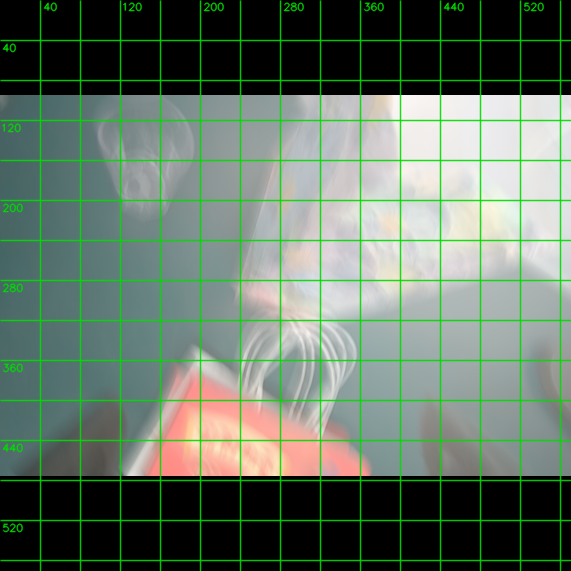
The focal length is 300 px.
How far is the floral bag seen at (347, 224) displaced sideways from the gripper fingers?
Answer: 4.7 cm right
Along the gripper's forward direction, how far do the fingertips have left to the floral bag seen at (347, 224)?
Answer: 10.7 cm
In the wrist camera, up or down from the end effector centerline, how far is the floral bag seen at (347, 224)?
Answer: 1.4 cm up
